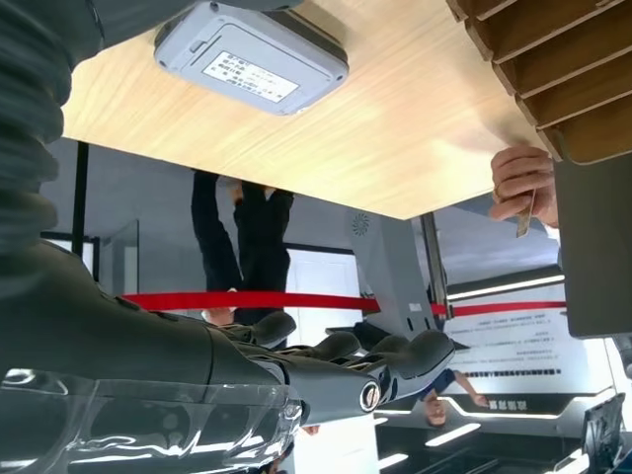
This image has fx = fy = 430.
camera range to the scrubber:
scrubber not found
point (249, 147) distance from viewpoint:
0.482m
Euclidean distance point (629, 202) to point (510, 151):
0.229m
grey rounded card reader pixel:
(251, 58)
